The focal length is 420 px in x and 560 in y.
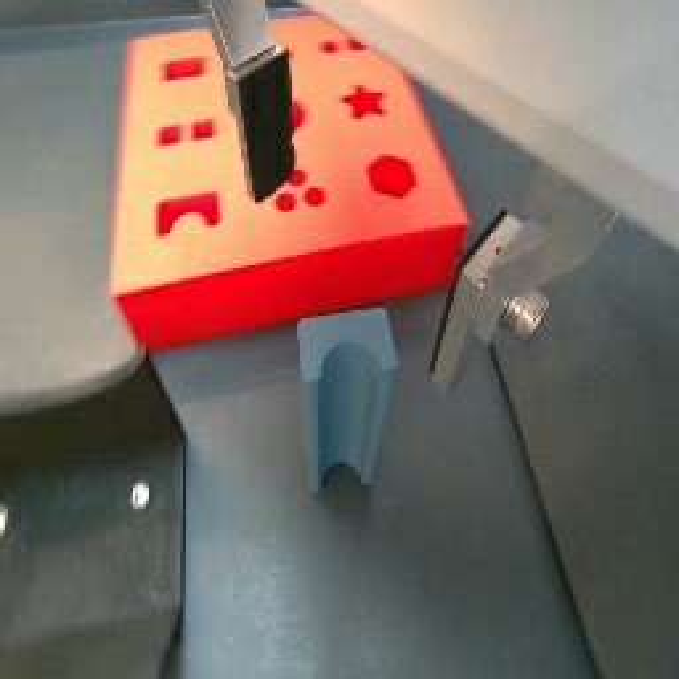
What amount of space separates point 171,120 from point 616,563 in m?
0.357

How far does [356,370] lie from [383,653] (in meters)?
0.114

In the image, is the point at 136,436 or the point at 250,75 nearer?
the point at 250,75

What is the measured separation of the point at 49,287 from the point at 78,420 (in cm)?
13.5

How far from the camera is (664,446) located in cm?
20.1

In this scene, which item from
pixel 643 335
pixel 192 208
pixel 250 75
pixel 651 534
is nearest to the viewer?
pixel 250 75

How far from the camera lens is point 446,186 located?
0.949 feet

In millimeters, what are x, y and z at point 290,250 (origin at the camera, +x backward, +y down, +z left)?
(-260, -42, 26)

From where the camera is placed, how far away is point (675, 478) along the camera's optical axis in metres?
0.195

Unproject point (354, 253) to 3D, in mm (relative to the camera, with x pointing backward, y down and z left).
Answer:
(-269, -42, -15)

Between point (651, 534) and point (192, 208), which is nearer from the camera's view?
point (651, 534)

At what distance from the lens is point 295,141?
1.009 feet

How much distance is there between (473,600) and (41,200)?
398 millimetres

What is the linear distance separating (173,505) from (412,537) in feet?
0.447

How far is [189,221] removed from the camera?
27.0 centimetres

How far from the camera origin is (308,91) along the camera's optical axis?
0.336 meters

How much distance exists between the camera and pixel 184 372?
27.9cm

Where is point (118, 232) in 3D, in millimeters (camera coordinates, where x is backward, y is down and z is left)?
(-265, -52, 138)

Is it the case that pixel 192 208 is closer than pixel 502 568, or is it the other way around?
pixel 502 568

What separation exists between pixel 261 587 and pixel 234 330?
5.08 inches

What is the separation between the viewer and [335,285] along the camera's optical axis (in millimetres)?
285

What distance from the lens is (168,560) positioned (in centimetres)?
22.1

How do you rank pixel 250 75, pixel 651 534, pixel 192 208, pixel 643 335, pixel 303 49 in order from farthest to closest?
pixel 303 49
pixel 192 208
pixel 643 335
pixel 651 534
pixel 250 75
